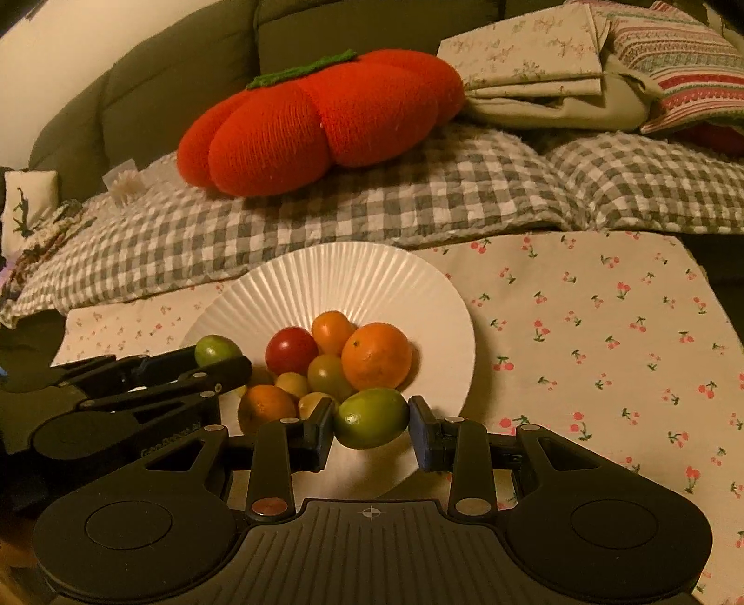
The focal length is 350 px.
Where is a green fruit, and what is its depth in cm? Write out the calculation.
Location: (373, 417)
Edges: (361, 391), (379, 445)
Size in pixels = sqrt((379 - 361)**2 + (445 - 391)**2) = 57 px
Real size ~ 2.2 cm
Depth = focal length * real size / size in pixels = 350 * 2.2 / 57 = 13.5 cm
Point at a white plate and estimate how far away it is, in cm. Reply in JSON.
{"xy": [373, 282], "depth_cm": 25.5}
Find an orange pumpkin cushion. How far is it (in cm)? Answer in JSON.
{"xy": [272, 139], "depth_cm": 27.0}
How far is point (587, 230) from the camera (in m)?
0.277
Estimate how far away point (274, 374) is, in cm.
22.5
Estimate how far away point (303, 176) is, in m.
0.298
